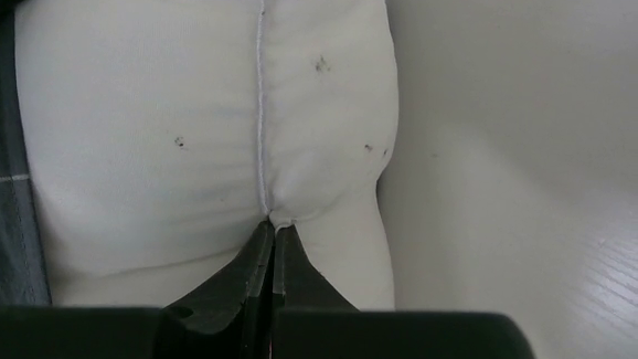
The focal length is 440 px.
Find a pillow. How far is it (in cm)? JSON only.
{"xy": [208, 81], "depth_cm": 12.6}
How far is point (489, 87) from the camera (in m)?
0.18
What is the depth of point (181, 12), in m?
0.12
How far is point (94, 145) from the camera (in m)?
0.12
